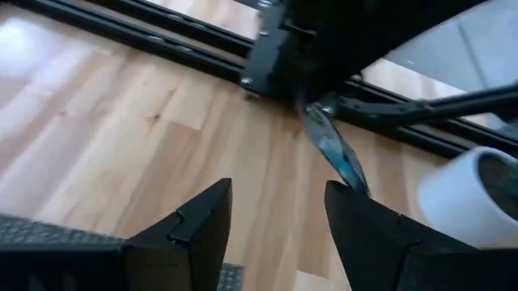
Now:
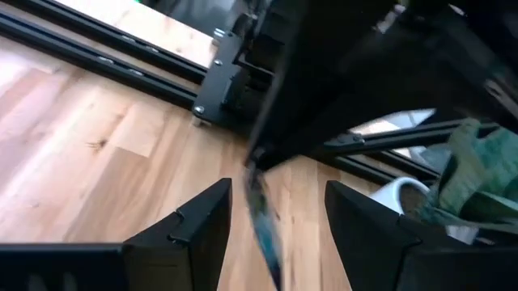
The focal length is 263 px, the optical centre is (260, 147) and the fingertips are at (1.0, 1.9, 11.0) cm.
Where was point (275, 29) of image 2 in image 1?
out of view
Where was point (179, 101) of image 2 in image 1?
[226, 75]
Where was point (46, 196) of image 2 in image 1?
[111, 166]
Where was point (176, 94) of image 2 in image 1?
[224, 68]
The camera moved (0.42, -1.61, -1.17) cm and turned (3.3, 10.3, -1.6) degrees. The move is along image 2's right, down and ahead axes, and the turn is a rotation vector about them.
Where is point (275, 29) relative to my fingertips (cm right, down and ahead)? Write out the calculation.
Match in image 1: out of view, so can't triangulate
Depth by eye ≈ 25.1 cm
Right of the camera = (x - centre x) × depth / focal length = (275 - 260) × 25.1 / 263 = 1.4 cm
Down from the camera = (y - centre y) × depth / focal length = (29 - 147) × 25.1 / 263 = -11.3 cm
Offset = (right, down, depth) - fingertips = (1.4, -11.3, 25.1) - (1.0, 1.9, 11.0) = (0.4, -13.2, 14.1) cm
Would closing now pinch that exact spot? no
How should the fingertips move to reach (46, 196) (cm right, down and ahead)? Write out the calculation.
Match in image 1: (111, 166)
Lens distortion: small
Without the rotation = (111, 166) rotated by (-3.3, -10.3, 1.6) degrees = (39, 179)
Disparity in y = 179 - 196 = -17 px
Pixels from centre = 179 - 147 = 32 px
Depth = (focal length × move down - pixels from centre × move ahead) / disparity = (263 × (-1.61) - 32 × (-1.17)) / (-17) = (-423.43 - (-37.44)) / (-17) = -385.99 / (-17) = 22.7 cm
Right of the camera ≈ -18.8 cm
Down from the camera ≈ 4.2 cm
Offset = (right, down, depth) - fingertips = (-18.8, 4.2, 22.7) - (1.0, 1.9, 11.0) = (-19.8, 2.3, 11.7) cm
Would closing now pinch that exact spot? no
